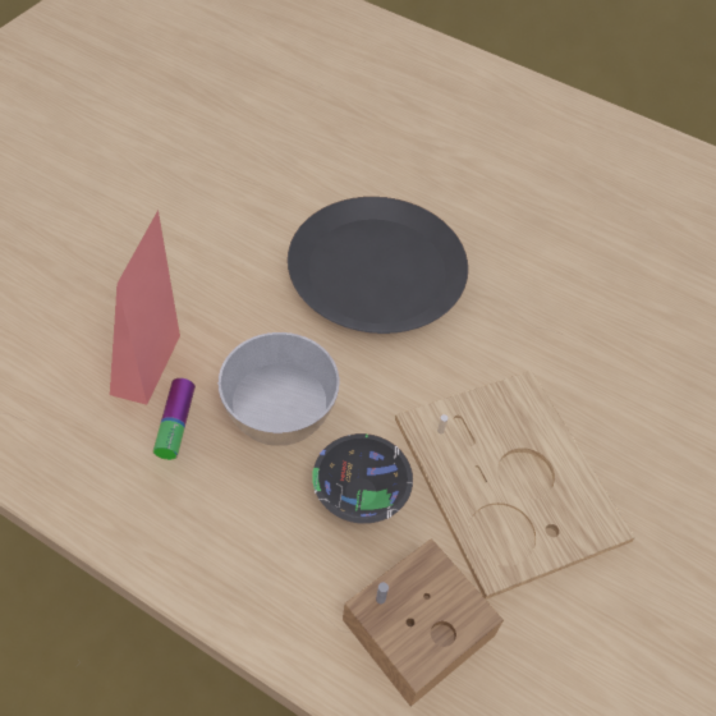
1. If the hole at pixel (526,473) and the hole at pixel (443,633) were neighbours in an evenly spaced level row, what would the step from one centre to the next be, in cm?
Approximately 16.8 cm.
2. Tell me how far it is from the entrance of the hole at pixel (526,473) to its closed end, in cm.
Approximately 0.7 cm.
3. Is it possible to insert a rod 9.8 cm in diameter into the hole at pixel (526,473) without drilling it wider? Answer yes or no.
No.
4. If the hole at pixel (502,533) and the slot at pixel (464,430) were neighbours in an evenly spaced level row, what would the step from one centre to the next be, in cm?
Approximately 9.8 cm.
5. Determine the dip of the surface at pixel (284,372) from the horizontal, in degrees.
Approximately 0°.
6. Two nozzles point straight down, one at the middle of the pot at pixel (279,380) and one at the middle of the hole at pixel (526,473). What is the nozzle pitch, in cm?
Approximately 22.0 cm.
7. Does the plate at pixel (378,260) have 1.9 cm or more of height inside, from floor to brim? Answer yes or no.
No.
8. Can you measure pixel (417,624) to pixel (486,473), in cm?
Approximately 15.6 cm.
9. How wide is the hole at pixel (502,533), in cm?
Approximately 5.5 cm.
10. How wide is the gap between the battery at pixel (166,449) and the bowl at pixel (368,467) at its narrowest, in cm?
Approximately 11.5 cm.
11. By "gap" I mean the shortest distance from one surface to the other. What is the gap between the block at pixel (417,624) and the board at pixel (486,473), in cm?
Approximately 1.3 cm.
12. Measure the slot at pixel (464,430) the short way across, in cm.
Approximately 0.9 cm.
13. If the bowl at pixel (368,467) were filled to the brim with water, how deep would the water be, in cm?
Approximately 2.6 cm.
